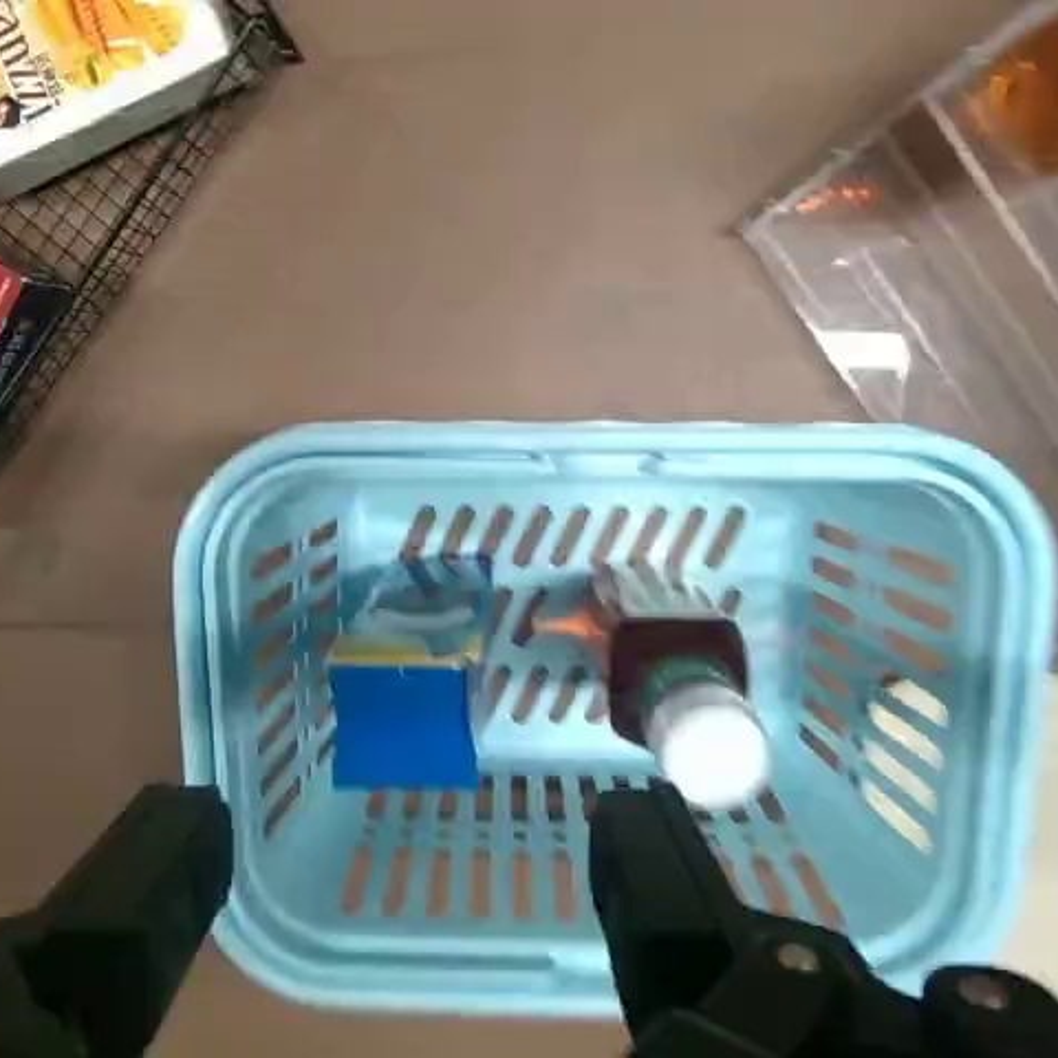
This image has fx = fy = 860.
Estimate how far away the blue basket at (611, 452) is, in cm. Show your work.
Physical size ≈ 32.2 cm
Edge pixels: (178, 718), (1040, 722)
Size in pixels = sqrt((1040 - 178)^2 + (722 - 718)^2) = 862 px
Distance from the camera = focal length * physical size / size in pixels = 860 * 32.2 / 862 = 32.1 cm
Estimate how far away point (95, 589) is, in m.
0.507
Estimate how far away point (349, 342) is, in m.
0.476
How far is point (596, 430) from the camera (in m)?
0.303
